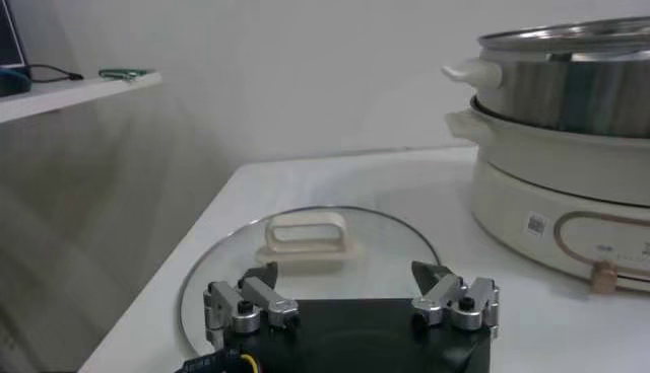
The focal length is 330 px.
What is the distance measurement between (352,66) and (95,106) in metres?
0.556

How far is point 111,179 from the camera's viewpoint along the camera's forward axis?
78.3cm

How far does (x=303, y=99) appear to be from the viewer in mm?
678

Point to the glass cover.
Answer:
(305, 240)

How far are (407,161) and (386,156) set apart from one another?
51 millimetres

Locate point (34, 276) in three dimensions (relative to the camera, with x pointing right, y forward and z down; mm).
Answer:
(-830, 931, 244)

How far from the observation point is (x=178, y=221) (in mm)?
821

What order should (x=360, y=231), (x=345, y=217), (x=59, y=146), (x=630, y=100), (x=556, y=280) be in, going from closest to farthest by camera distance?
(x=630, y=100) < (x=556, y=280) < (x=360, y=231) < (x=345, y=217) < (x=59, y=146)

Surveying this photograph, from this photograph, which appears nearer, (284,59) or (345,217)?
(345,217)

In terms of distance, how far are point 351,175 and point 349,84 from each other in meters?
0.188

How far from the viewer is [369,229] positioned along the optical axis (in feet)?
1.454

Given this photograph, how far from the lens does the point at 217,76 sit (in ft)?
2.197

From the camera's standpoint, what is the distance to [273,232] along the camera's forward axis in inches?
14.05

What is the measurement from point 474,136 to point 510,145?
0.145 ft

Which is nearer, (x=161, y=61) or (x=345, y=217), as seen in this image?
(x=345, y=217)

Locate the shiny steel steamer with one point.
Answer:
(569, 86)

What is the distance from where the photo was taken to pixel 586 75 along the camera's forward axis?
25.4cm

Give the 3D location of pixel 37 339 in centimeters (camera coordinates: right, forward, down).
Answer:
(-91.5, 104.0, 47.0)

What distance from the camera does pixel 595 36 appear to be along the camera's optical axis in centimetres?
24.4
